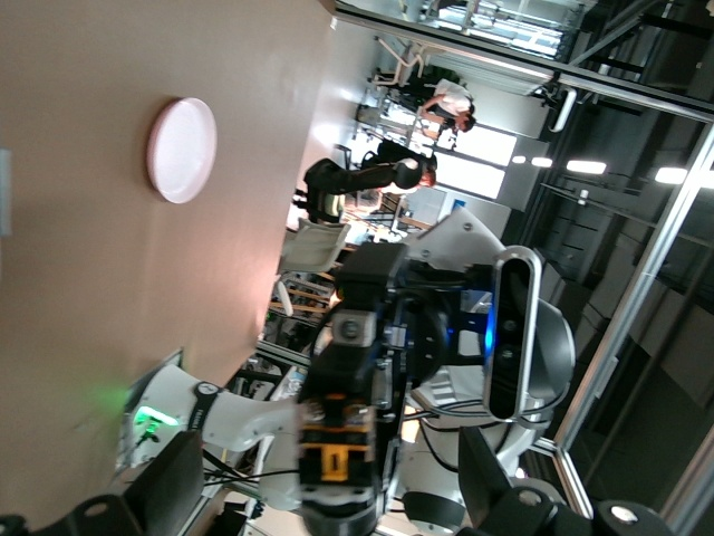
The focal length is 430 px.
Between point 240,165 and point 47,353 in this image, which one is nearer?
point 47,353

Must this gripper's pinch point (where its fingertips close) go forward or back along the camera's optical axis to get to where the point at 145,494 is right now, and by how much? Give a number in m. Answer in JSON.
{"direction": "back", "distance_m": 0.050}

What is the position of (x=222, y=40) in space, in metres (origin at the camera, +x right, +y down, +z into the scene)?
(-0.257, -0.432, 0.798)

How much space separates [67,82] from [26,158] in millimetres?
103

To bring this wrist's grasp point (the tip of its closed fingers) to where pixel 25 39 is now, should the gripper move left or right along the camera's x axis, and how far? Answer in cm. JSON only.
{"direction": "left", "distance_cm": 33.9}

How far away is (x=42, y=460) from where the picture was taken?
2.211ft

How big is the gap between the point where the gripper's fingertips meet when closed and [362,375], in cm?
4.4

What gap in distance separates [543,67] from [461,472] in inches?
54.05

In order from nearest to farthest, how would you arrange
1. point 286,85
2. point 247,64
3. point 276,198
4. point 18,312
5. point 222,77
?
point 18,312 < point 222,77 < point 247,64 < point 286,85 < point 276,198

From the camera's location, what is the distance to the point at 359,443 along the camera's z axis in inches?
7.71

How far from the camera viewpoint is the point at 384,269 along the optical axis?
0.252 meters

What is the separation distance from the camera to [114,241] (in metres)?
0.678

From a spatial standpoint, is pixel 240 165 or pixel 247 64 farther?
pixel 240 165

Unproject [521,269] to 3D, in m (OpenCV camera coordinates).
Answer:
(0.108, -0.002, 0.289)

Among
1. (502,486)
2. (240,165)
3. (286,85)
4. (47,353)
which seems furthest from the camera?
(286,85)

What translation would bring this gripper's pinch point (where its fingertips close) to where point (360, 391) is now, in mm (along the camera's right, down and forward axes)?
(11, -7, 37)

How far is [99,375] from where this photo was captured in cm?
74.9

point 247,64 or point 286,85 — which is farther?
point 286,85

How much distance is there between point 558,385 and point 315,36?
1210 mm

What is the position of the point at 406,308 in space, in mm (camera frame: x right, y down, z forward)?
(32, 25, 303)

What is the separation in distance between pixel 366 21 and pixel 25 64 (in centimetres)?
111.9

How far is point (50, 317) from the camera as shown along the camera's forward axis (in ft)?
1.961

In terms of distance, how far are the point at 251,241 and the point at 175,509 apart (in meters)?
1.192

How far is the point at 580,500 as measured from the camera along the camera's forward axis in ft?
4.603

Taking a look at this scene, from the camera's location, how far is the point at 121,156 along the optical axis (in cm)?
63.3

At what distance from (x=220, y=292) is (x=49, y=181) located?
647 millimetres

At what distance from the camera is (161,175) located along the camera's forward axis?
731 millimetres
